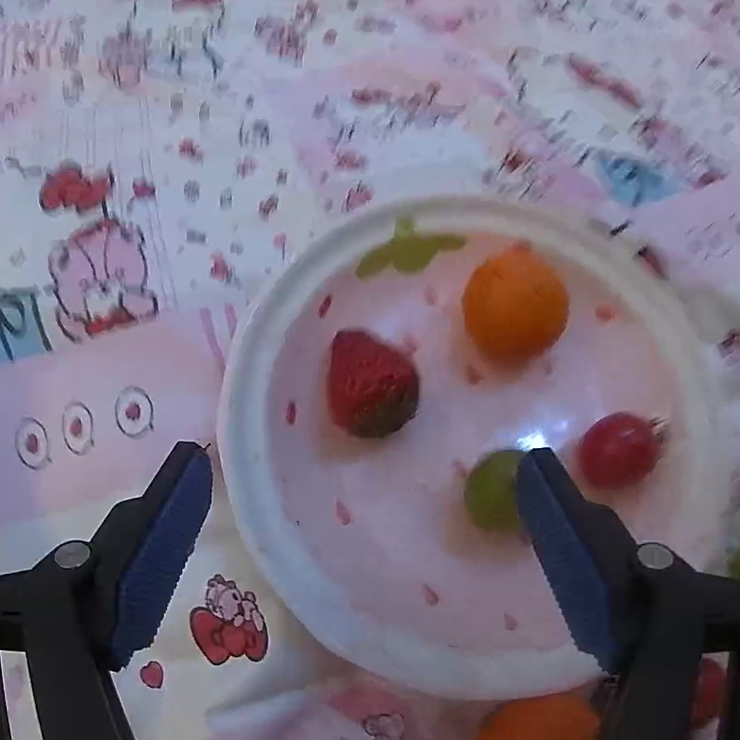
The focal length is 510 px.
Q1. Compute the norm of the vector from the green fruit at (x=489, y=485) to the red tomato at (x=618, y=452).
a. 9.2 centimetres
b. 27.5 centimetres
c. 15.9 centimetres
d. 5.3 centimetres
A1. d

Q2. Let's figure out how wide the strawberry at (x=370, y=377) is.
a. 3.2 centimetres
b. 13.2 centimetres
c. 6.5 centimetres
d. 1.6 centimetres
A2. a

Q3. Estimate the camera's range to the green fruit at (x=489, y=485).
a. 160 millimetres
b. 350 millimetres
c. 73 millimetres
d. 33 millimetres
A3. a

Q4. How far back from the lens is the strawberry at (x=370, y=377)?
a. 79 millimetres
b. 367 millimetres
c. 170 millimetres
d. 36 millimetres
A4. c

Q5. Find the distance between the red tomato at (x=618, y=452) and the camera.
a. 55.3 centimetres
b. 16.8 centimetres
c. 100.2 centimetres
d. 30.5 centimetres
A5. b

